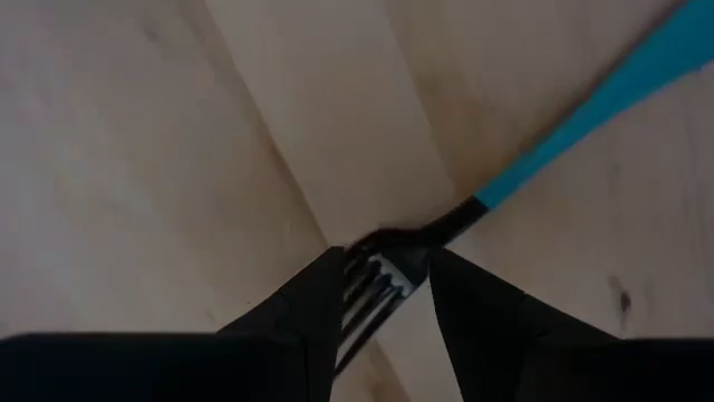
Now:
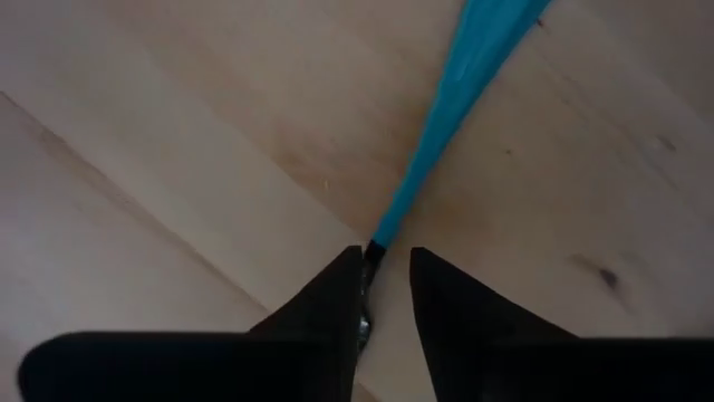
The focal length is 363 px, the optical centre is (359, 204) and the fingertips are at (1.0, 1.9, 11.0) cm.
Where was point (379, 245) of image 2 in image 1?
[482, 203]
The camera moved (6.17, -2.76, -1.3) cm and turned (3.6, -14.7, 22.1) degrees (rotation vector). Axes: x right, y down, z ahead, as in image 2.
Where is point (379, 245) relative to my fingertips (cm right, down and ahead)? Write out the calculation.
In image 1: (482, 203)
Lens distortion: small
With the camera's turn undone = (482, 203) rotated by (-3.6, 14.7, -22.1) degrees = (589, 155)
Disparity in x = 589 − 379 = 210 px
Pixels from centre = 589 − 359 = 230 px
Depth = (focal length × move right − pixels from centre × move ahead) ÷ disparity = (363 × 6.17 − 230 × (-1.3)) ÷ 210 = (2239.71 − (-299)) ÷ 210 = 2538.71 ÷ 210 = 12.1 cm
Right of the camera = (x − centre x) × depth ÷ focal length = (379 − 359) × 12.1 ÷ 363 = 0.7 cm
Down from the camera = (y − centre y) × depth ÷ focal length = (245 − 204) × 12.1 ÷ 363 = 1.4 cm
From the fingertips = (right, down, depth) − fingertips = (0.7, 1.4, 12.1) − (1.0, 1.9, 11.0) = (-0.3, -0.5, 1.1) cm
Between the fingers? maybe
